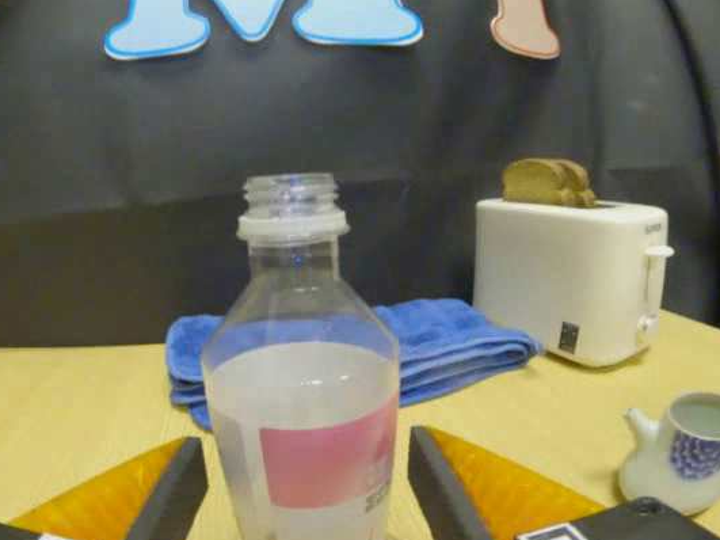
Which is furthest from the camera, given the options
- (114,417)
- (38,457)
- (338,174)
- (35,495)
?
(338,174)

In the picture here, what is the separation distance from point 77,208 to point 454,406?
422 mm

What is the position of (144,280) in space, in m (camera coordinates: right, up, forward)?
(-0.228, -0.014, 0.419)

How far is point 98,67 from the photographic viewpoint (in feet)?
1.133

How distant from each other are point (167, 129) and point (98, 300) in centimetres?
22.5

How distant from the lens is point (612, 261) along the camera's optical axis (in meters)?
0.305

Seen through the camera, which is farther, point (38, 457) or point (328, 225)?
point (38, 457)

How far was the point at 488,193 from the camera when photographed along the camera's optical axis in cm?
48.0

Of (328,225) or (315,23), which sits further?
(315,23)

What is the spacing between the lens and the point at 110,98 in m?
0.359

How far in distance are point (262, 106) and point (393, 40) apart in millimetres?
170

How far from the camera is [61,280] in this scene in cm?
39.5

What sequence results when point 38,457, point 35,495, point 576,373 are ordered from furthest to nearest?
1. point 576,373
2. point 38,457
3. point 35,495

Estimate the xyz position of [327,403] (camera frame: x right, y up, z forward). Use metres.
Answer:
(-0.007, -0.034, 0.092)

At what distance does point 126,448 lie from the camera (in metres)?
0.249

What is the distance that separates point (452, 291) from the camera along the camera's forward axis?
1.661ft

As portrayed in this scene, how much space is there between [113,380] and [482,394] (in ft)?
1.099

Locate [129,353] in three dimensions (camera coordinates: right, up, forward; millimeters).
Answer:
(-248, -107, 416)

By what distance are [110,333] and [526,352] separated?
17.13 inches

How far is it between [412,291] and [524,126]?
26.5 centimetres

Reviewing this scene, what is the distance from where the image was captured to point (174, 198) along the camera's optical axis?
0.404 meters

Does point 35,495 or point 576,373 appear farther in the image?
point 576,373

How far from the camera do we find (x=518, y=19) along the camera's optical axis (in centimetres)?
44.2
